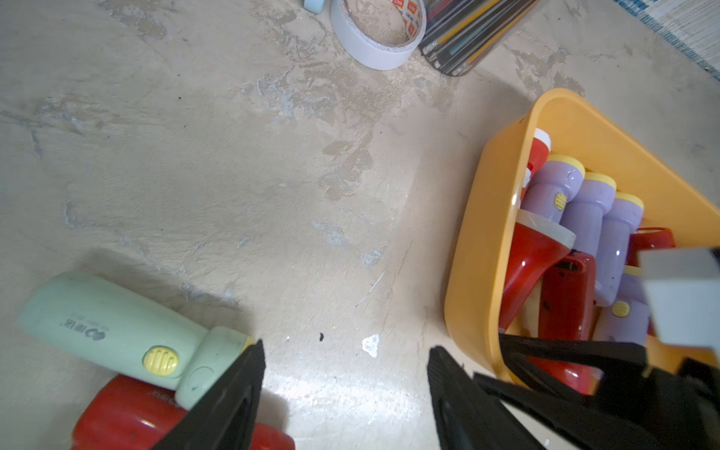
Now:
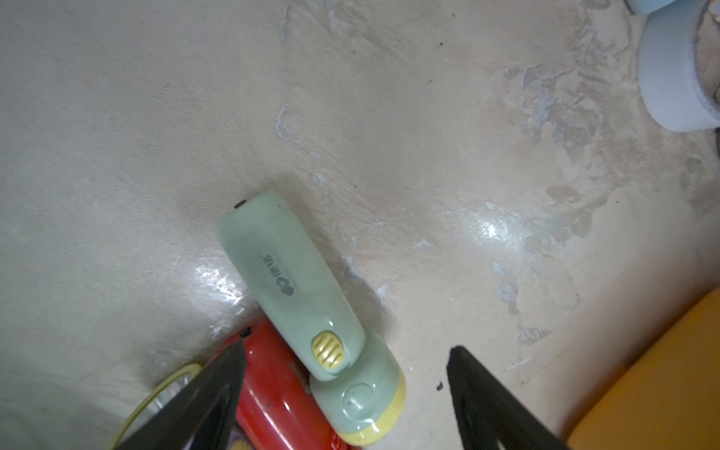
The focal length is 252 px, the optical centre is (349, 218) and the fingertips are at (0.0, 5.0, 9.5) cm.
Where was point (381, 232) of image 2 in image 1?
[203, 251]
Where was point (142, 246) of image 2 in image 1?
out of view
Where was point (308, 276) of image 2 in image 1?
[119, 316]
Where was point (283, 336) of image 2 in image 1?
[125, 374]
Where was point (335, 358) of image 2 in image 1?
[169, 362]
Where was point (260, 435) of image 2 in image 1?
out of view
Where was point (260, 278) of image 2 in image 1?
[72, 340]
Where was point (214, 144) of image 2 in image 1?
[12, 263]
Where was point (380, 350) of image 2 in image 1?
[217, 337]
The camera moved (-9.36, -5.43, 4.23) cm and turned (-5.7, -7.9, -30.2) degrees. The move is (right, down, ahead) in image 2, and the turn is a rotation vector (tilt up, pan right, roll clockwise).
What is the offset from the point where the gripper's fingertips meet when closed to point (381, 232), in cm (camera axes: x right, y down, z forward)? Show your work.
In image 1: (203, 251)
Lens distortion: small
With the camera's turn undone = (203, 251) rotated by (5.7, 7.9, 30.2) degrees = (253, 161)
Shift in x = 253 - 381 = -128 px
Pixels from centre = 253 - 349 = -96 px
Depth = (focal length * move right - pixels from centre * move ahead) / shift = (252 * (-9.36) - (-96) * 4.23) / (-128) = (-2358.72 - (-406.08)) / (-128) = -1952.64 / (-128) = 15.3 cm
Right of the camera = (x - centre x) * depth / focal length = (381 - 349) * 15.3 / 252 = 1.9 cm
Down from the camera = (y - centre y) * depth / focal length = (232 - 218) * 15.3 / 252 = 0.9 cm
From the fingertips = (right, down, depth) - fingertips = (1.9, 0.9, 15.3) - (0.0, 5.0, 9.5) = (1.9, -4.1, 5.8) cm
If I closed now, would that point be between the fingertips? no
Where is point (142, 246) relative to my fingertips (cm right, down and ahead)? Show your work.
In image 1: out of view, so can't triangulate
Depth ~ 13.3 cm
Right of the camera = (x - centre x) * depth / focal length = (142 - 349) * 13.3 / 252 = -10.9 cm
Down from the camera = (y - centre y) * depth / focal length = (246 - 218) * 13.3 / 252 = 1.5 cm
From the fingertips = (right, down, depth) - fingertips = (-10.9, 1.5, 13.3) - (0.0, 5.0, 9.5) = (-10.9, -3.5, 3.8) cm
If I closed now, would that point be between the fingertips? no
